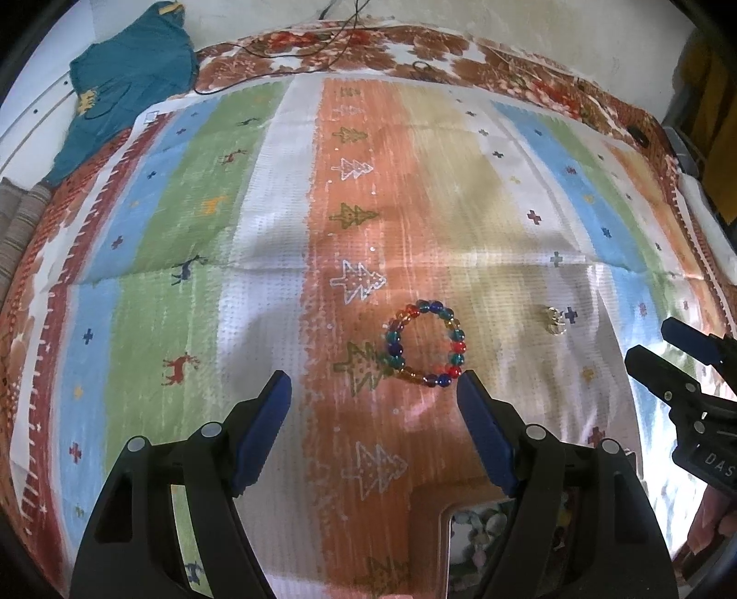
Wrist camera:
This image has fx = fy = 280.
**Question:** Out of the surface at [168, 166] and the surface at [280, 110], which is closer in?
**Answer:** surface at [168, 166]

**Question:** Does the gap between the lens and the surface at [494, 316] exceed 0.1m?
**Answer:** yep

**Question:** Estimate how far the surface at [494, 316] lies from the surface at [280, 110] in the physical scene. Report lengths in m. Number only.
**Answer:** 0.370

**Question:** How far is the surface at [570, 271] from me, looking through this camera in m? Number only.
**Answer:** 0.227

